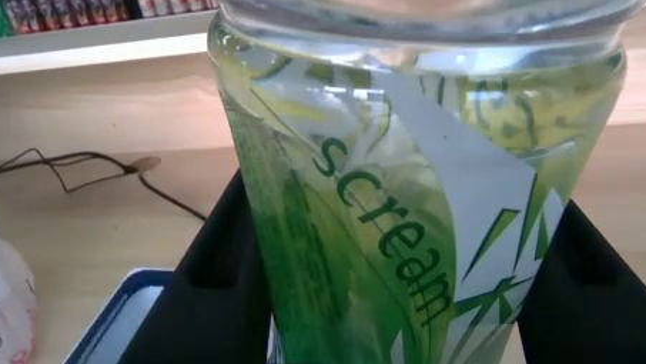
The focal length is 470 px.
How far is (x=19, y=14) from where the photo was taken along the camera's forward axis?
203.4 cm

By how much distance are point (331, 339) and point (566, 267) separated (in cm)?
4.4

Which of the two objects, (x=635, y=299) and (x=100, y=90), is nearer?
(x=635, y=299)

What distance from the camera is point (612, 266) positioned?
0.079m

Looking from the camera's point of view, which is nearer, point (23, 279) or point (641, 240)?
point (641, 240)

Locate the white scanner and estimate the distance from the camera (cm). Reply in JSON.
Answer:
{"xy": [113, 321], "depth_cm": 30.0}

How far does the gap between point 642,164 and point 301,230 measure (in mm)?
485

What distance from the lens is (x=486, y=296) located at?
0.256 feet

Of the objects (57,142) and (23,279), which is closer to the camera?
(23,279)

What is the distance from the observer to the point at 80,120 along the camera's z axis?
67.3 cm

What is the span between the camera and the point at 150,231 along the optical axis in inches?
19.65

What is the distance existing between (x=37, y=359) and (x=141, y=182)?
0.868 feet

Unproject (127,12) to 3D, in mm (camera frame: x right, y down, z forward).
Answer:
(-859, -751, 2090)

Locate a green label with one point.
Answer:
(419, 193)

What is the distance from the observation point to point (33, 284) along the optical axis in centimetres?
45.7

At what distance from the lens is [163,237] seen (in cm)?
48.4

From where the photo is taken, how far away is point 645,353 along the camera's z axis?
0.064m

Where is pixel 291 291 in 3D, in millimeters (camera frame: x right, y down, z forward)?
(-5, 20, 85)

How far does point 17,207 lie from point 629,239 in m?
0.661
